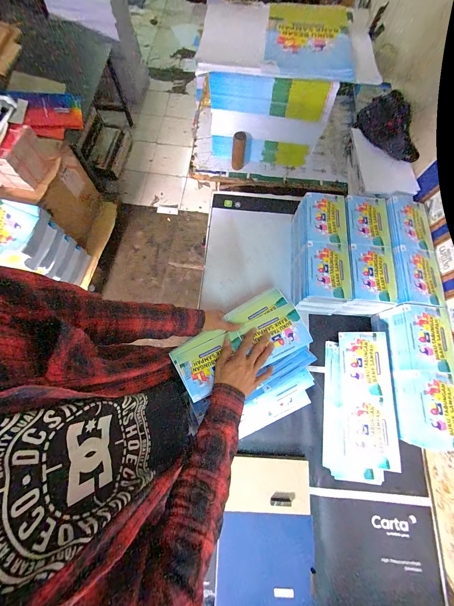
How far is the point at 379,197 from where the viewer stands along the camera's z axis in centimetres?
69.3

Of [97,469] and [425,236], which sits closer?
[97,469]

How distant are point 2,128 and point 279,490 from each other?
1697mm

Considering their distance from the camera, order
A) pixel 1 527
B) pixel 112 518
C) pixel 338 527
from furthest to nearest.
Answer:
pixel 338 527 → pixel 112 518 → pixel 1 527

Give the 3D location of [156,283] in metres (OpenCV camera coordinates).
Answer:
(-0.492, -0.138, 1.629)

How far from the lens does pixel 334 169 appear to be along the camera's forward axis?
0.820m

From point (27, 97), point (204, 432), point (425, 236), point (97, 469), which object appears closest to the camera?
point (97, 469)

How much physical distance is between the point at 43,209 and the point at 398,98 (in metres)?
1.501

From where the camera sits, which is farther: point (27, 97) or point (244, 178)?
point (27, 97)

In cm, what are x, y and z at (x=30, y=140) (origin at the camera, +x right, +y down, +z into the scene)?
(-86.8, -71.5, 103.7)

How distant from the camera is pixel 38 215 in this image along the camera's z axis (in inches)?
41.75

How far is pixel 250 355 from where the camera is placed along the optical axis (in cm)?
52.8

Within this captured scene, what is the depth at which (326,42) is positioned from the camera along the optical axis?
639 mm

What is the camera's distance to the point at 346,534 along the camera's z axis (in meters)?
0.567

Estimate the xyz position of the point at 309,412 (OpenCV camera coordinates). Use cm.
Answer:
(21.7, 28.6, 61.7)

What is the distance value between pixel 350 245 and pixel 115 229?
1592 mm

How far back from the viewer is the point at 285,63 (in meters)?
0.603

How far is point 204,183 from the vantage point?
0.837 meters

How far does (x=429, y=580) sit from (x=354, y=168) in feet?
3.638

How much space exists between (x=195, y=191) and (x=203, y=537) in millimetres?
1993

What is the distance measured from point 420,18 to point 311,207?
3.617 ft

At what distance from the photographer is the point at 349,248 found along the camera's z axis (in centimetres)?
61.9

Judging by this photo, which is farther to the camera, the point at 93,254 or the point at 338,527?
the point at 93,254
